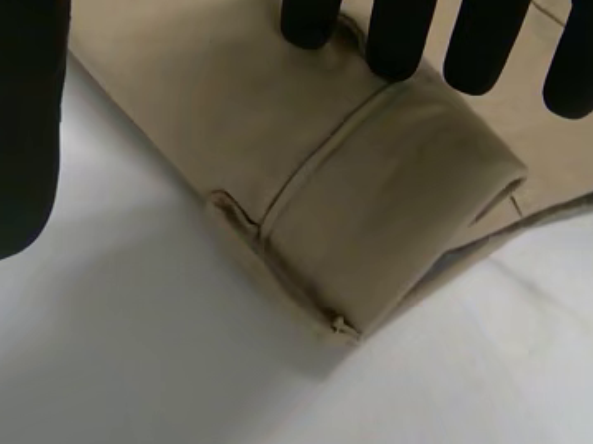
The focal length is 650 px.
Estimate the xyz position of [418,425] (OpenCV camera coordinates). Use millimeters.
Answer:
(39, 64, 204)

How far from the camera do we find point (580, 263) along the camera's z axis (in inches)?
11.39

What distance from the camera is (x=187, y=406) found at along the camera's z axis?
17.6 cm

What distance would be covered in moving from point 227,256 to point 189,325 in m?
0.025

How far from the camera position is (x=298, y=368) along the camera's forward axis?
0.196 metres

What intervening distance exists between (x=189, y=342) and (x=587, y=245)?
20.3 cm

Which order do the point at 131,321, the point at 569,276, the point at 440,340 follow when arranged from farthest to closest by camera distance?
the point at 569,276 → the point at 440,340 → the point at 131,321

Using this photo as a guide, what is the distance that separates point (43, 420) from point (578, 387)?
7.51 inches

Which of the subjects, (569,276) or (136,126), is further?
(569,276)

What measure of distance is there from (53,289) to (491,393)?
0.147m

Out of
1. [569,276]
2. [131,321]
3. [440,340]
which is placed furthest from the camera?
[569,276]

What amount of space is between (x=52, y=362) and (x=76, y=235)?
0.038 metres

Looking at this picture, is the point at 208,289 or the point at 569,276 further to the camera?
the point at 569,276

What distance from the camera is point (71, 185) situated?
0.639ft

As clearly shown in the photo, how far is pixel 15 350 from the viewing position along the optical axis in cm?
16.4

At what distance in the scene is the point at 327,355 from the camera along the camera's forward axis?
202 mm

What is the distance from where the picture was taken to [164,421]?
0.563 feet

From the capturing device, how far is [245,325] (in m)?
0.194

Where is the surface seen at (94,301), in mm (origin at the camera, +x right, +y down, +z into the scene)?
(-55, 22, 179)

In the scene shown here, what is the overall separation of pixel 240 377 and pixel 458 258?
10.6cm

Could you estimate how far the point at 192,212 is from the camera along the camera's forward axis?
0.204 metres

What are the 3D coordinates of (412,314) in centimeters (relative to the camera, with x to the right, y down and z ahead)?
(4.0, 3.2, 22.6)
